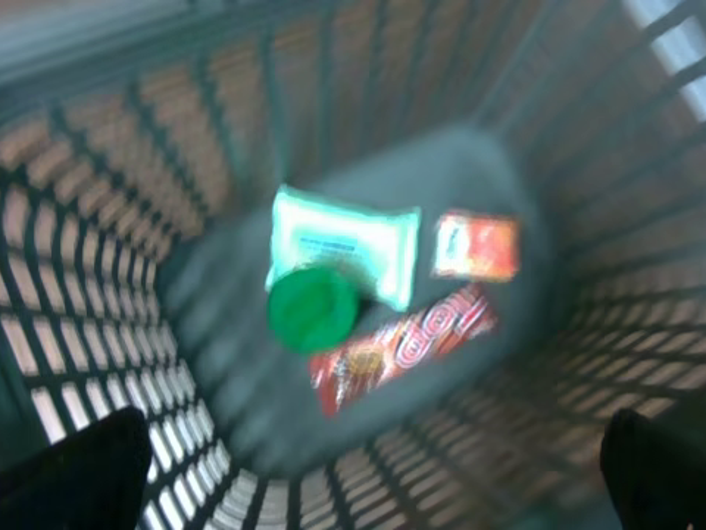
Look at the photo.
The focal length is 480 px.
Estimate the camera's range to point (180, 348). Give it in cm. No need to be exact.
41 centimetres
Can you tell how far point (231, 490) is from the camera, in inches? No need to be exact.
14 inches
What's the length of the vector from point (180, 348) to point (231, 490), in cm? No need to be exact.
13 centimetres
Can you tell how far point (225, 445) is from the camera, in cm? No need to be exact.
39 centimetres
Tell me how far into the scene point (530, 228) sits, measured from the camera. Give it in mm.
471 millimetres
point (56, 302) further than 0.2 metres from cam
yes
